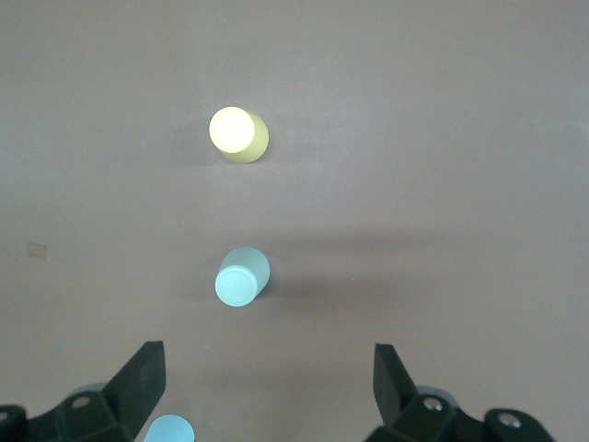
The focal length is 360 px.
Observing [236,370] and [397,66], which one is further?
[236,370]

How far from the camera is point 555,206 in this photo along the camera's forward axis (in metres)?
0.523

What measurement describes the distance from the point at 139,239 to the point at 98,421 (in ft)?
1.581

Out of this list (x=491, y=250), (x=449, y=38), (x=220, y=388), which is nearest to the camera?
(x=449, y=38)

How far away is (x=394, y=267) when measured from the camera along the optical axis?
540 millimetres

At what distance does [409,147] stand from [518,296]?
0.284 metres

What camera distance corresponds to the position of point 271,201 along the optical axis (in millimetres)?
533

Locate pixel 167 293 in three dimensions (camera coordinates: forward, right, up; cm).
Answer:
(55.4, -20.1, -11.1)

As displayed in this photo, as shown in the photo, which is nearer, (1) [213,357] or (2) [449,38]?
(2) [449,38]

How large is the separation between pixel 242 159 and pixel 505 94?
388mm

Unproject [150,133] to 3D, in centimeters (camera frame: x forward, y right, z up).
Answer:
(52.5, -21.7, 13.2)

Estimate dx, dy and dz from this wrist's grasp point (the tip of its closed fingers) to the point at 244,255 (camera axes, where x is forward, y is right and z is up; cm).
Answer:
(34.5, -6.4, 1.3)

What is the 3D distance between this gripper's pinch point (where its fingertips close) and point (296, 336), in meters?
0.411

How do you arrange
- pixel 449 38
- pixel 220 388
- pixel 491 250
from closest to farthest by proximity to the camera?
pixel 449 38
pixel 491 250
pixel 220 388

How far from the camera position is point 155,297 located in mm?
555

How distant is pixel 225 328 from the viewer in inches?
22.00

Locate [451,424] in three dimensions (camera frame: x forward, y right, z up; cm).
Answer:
(9.8, 4.3, -5.6)

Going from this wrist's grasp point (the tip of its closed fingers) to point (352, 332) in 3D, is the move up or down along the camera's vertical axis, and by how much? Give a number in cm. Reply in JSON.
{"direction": "down", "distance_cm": 11.2}

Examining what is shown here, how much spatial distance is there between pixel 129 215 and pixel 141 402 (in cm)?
46.5

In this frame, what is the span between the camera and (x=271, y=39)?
505 millimetres

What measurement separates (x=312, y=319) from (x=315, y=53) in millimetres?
395

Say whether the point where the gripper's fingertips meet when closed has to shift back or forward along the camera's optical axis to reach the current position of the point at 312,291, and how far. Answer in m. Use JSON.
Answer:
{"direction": "forward", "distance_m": 0.384}

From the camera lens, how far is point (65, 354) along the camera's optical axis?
22.47 inches

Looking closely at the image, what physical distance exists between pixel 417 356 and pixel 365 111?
1.258 ft

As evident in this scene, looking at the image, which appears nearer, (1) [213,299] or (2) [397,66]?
(2) [397,66]

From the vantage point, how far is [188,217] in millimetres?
539

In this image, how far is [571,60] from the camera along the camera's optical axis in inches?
19.61
